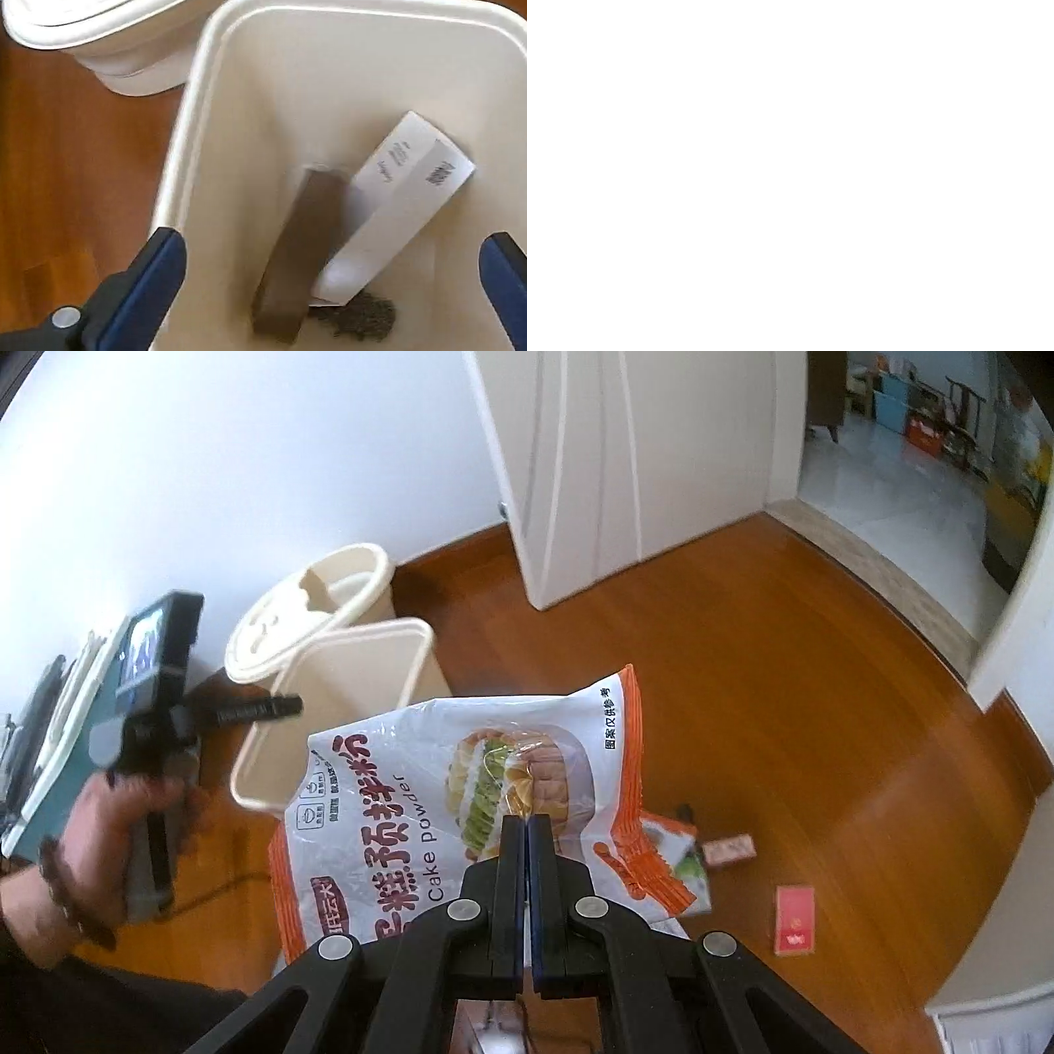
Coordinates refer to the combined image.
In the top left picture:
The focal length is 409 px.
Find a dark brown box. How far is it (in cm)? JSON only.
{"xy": [299, 252], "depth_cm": 31.5}
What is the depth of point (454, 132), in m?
0.329
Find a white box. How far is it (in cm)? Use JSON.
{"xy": [395, 206], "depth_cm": 32.6}
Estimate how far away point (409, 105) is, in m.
0.325
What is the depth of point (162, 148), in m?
0.475
